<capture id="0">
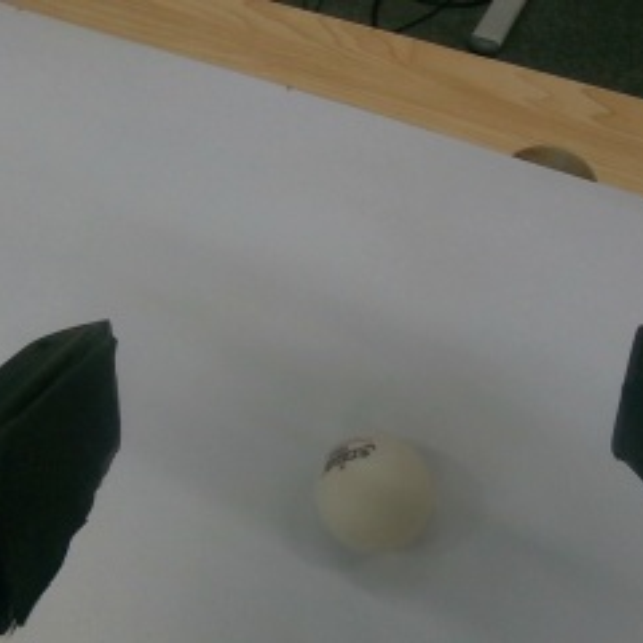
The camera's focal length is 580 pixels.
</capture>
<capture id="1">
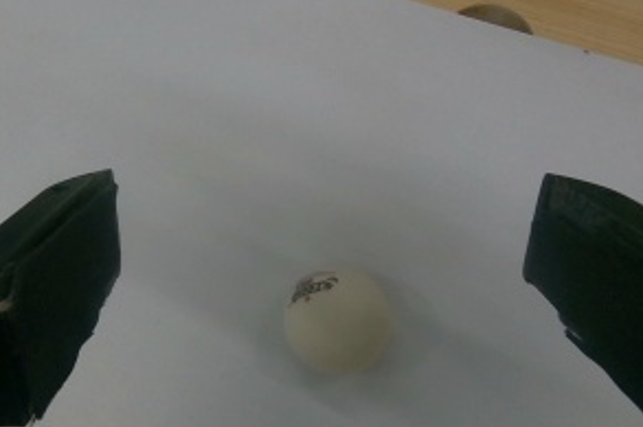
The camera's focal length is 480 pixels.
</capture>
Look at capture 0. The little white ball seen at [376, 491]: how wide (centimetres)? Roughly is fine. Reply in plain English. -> Around 4 centimetres across.
